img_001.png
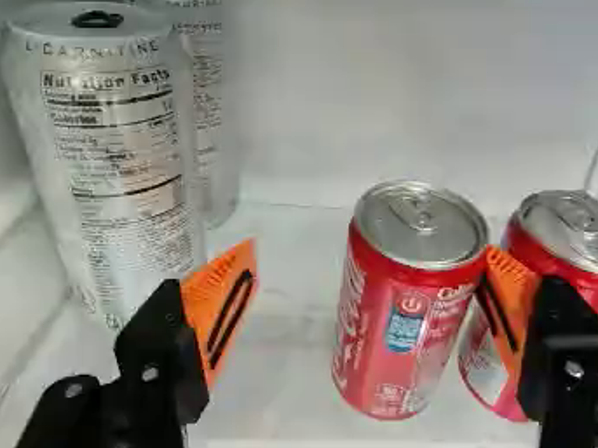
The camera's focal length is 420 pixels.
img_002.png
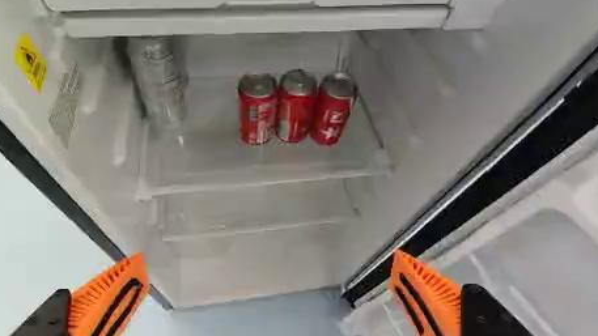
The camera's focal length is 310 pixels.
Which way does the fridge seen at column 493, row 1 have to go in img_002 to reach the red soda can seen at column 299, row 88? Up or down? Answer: down
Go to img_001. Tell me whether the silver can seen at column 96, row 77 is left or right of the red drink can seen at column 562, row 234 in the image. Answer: left
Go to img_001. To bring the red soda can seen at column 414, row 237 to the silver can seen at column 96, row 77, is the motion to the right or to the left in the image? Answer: left
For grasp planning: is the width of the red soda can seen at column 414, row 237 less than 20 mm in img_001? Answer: no
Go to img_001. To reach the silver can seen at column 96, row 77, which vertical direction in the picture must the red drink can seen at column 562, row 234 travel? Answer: up
